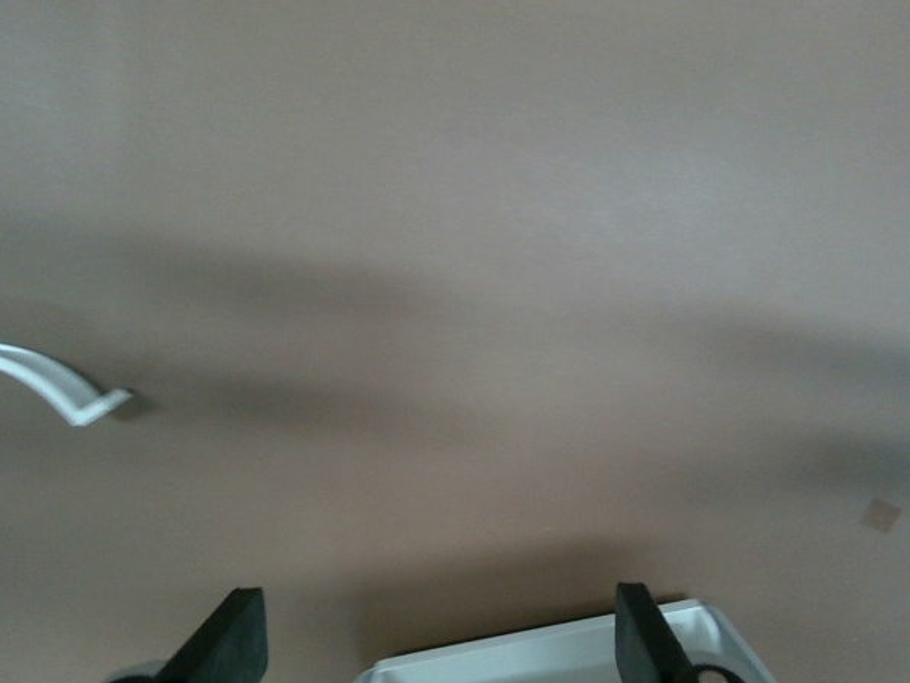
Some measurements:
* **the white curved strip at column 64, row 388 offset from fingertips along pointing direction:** 8.1 inches
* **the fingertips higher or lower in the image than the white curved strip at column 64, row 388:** Lower
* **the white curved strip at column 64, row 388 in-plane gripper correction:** Left by 9.9 inches, then up by 1.4 inches
